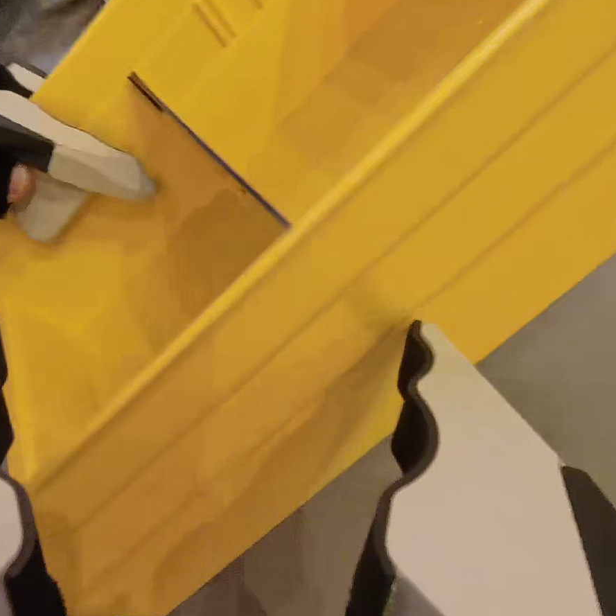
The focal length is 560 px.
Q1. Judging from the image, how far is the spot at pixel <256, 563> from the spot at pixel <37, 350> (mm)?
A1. about 146 mm

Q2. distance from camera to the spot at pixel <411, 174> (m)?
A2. about 0.123 m

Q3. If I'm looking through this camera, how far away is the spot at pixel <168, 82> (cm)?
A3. about 27.6 cm

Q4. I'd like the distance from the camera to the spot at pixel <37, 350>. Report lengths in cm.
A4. about 25.5 cm

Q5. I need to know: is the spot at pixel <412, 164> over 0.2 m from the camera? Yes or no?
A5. no

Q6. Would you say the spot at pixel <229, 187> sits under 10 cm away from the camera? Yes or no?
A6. no

